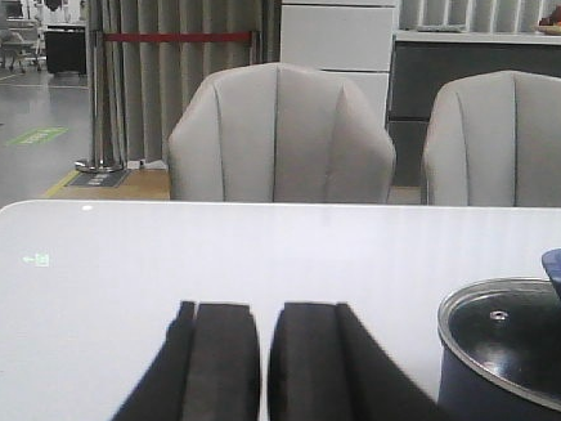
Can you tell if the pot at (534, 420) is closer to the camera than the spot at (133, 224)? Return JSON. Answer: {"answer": true}
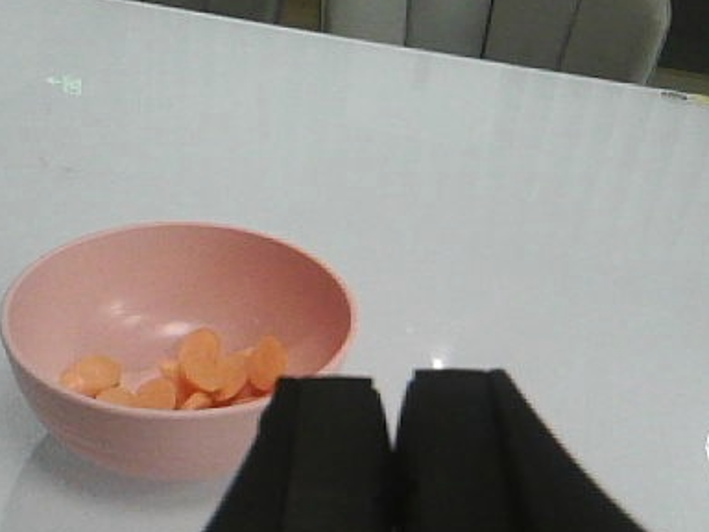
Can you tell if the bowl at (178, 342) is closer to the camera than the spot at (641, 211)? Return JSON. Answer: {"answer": true}
